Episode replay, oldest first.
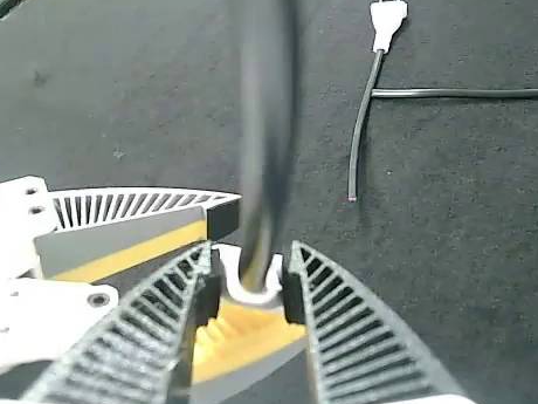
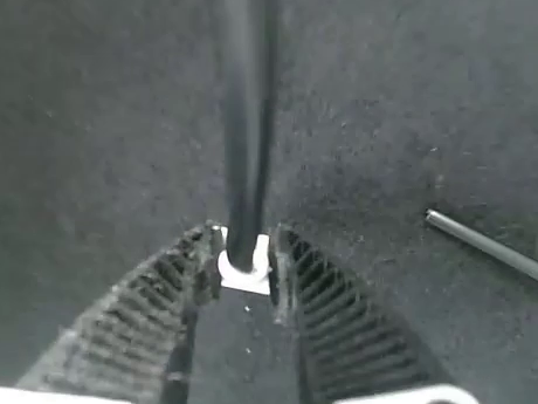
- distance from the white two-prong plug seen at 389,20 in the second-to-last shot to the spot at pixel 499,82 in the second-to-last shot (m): 0.089
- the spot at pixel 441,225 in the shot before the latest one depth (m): 0.248
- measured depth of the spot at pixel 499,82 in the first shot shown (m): 0.275
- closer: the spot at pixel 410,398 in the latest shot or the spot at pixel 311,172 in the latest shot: spot at pixel 410,398 in the latest shot
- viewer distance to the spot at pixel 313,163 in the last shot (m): 0.168
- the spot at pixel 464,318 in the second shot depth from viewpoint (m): 0.178
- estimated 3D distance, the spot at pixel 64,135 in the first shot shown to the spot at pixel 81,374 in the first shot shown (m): 0.346
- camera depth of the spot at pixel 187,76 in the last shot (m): 0.164
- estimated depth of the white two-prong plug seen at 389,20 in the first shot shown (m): 0.330
